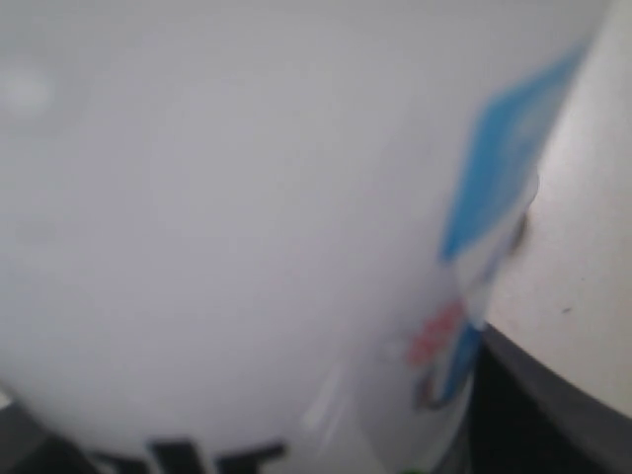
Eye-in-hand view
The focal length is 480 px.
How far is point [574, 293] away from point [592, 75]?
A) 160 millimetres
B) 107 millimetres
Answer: A
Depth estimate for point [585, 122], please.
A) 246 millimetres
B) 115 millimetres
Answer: A
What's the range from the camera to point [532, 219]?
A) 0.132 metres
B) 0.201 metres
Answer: B
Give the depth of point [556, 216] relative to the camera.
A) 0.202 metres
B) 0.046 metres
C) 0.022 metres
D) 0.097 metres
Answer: A
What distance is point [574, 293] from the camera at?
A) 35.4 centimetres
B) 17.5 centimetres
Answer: B
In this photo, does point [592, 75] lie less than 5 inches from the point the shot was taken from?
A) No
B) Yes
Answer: A
